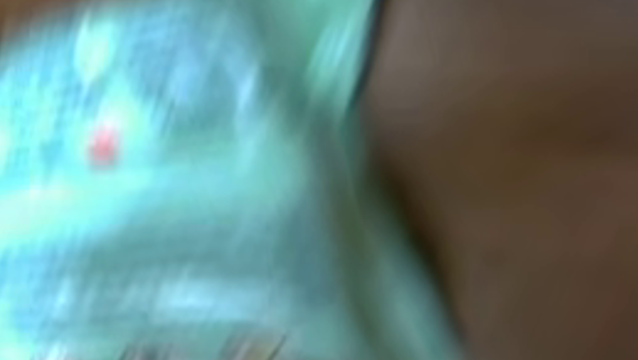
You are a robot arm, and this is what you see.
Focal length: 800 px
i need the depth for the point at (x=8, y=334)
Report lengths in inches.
5.7 in
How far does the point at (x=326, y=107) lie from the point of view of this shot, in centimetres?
14.0 cm
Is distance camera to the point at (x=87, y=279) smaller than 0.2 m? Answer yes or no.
yes
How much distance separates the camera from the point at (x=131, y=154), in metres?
0.136 m
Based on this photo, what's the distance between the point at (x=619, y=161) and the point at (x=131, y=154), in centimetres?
7.9 cm
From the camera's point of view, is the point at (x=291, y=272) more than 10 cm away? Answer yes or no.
yes
